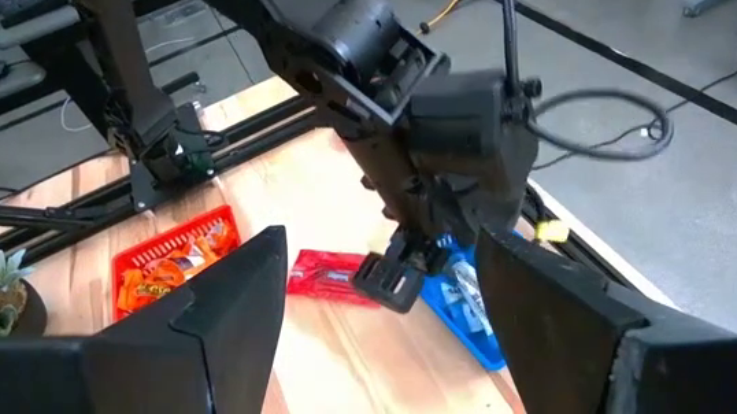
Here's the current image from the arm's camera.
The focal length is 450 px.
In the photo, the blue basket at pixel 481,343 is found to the right of the gripper.
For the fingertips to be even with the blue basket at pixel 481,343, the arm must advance 22.4 cm.
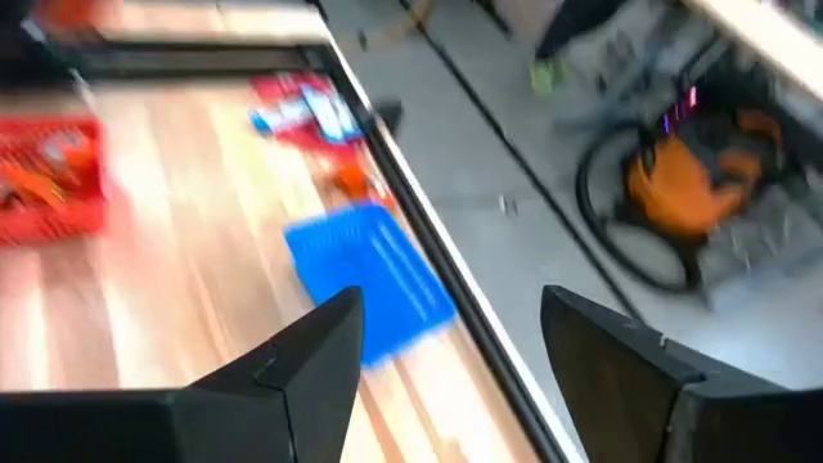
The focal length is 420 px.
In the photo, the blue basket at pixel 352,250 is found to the left of the gripper.
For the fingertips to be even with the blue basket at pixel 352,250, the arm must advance 34.2 cm.
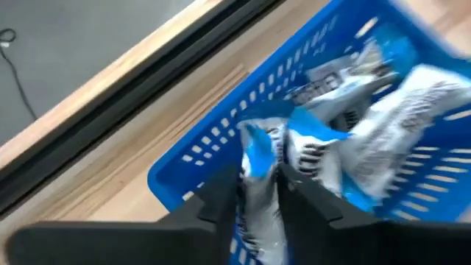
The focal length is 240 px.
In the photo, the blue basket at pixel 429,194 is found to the right of the gripper.
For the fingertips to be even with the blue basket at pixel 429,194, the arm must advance 0.7 cm.
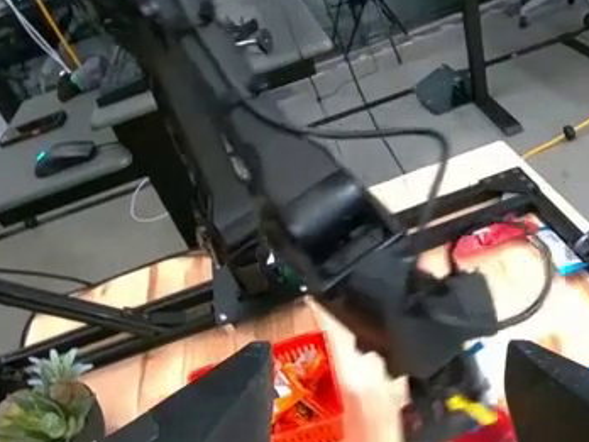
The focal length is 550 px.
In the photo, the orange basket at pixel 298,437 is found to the left of the gripper.
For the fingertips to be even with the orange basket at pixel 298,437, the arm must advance 32.8 cm.
